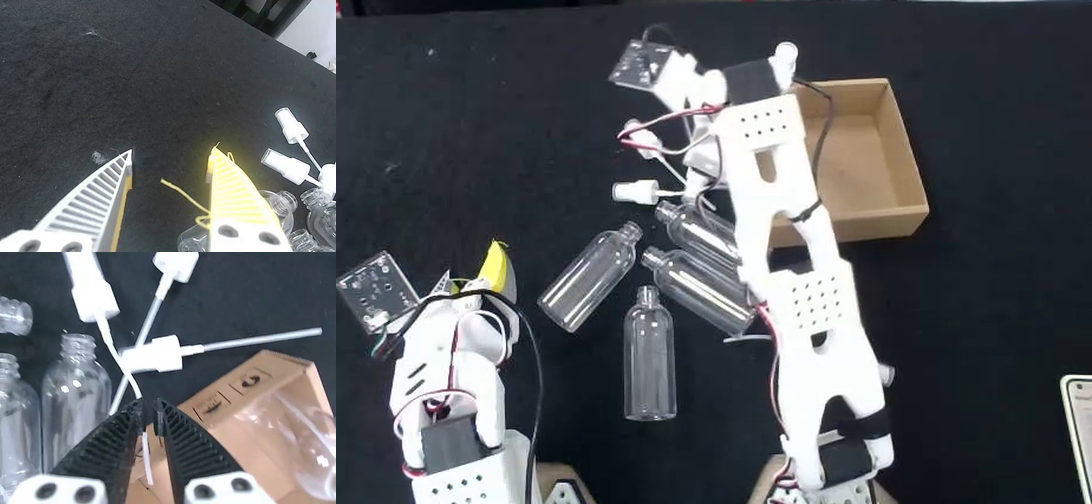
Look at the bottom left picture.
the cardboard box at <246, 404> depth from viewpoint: 145 millimeters
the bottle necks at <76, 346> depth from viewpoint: 150 millimeters
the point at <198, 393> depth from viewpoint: 191 millimeters
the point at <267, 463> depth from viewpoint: 226 millimeters
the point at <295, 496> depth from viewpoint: 237 millimeters
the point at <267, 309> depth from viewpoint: 183 millimeters
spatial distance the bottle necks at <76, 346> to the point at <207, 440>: 100 millimeters
